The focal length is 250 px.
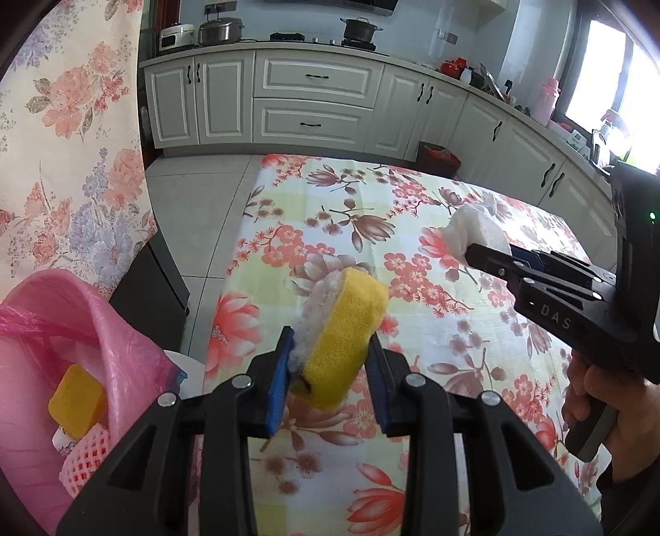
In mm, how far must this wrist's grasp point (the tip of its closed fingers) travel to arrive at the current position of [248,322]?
102

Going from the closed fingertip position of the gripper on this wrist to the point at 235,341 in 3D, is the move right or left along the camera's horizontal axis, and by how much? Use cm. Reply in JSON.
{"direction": "left", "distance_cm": 7.6}

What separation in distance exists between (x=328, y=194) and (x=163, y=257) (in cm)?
53.2

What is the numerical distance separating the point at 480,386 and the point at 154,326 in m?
0.716

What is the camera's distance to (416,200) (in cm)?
35.9

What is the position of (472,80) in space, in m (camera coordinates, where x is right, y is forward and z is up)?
(0.940, 1.104, 1.247)

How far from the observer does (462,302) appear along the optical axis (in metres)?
0.251

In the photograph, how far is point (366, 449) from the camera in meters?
0.155

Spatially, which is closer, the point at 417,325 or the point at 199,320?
the point at 417,325

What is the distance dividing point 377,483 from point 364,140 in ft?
5.545

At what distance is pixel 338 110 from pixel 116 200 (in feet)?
4.487

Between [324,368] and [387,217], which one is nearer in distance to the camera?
[324,368]

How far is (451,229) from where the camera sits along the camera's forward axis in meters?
0.182

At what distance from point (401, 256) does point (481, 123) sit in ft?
4.709

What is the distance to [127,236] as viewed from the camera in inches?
15.41

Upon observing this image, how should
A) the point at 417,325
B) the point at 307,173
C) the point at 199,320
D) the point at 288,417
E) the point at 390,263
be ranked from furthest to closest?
the point at 199,320, the point at 307,173, the point at 390,263, the point at 417,325, the point at 288,417

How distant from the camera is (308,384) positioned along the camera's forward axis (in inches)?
3.77

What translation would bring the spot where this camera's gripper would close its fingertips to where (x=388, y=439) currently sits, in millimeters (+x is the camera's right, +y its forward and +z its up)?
(46, 30, -94)

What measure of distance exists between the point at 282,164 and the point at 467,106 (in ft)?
5.094

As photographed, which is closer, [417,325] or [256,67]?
[417,325]

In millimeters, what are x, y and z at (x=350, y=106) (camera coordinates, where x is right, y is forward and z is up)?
(130, 1294, 993)

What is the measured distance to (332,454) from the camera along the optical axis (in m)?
0.151

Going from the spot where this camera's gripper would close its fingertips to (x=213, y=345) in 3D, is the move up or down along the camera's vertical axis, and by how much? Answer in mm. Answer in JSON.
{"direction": "down", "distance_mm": 26}

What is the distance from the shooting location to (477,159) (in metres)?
1.203

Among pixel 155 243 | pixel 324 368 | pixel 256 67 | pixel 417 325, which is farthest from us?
pixel 256 67

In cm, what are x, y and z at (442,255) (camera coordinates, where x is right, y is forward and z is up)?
(14.1, 29.2, 2.0)

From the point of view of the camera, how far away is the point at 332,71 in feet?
3.662
